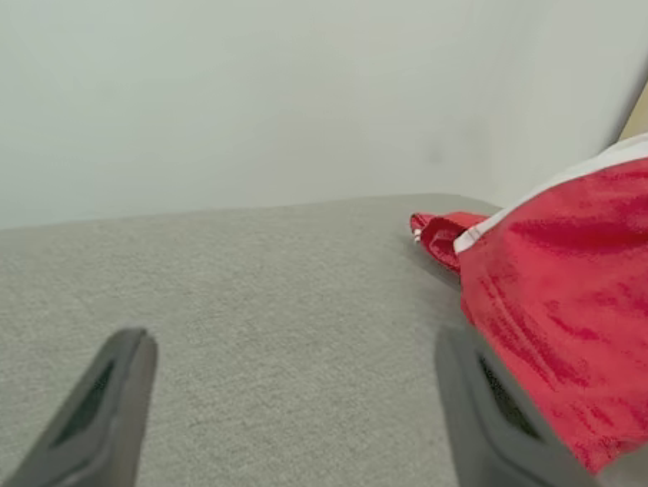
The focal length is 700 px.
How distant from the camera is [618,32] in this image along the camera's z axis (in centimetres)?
107.7

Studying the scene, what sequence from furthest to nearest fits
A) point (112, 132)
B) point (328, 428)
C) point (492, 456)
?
point (112, 132) → point (328, 428) → point (492, 456)

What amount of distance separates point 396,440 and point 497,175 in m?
0.83

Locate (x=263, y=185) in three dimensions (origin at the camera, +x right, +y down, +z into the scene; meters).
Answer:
(-0.067, -0.062, 0.756)

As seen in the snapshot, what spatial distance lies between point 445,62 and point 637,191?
554 mm

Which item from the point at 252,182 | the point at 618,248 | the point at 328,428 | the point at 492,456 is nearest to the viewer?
the point at 492,456

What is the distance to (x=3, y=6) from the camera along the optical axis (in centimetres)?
49.7

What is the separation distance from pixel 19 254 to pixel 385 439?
0.583ft

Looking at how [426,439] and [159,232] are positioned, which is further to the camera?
[159,232]

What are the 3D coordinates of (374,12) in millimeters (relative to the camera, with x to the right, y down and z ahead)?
(49, -239, 736)

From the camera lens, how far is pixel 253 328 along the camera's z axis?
31.2 cm

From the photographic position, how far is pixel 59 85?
556 mm

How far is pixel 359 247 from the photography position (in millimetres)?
428

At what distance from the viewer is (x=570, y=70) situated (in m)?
1.04

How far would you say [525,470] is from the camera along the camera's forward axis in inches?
3.02

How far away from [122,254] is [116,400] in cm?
26.0

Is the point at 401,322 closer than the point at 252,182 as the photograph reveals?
Yes

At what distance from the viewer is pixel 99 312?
0.28 meters

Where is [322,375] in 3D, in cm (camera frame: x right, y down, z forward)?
(-0.2, 5.5, 29.2)

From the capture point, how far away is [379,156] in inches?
33.82

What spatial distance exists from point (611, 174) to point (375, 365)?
14.7 cm

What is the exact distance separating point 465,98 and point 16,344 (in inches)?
30.04

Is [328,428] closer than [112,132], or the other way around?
[328,428]
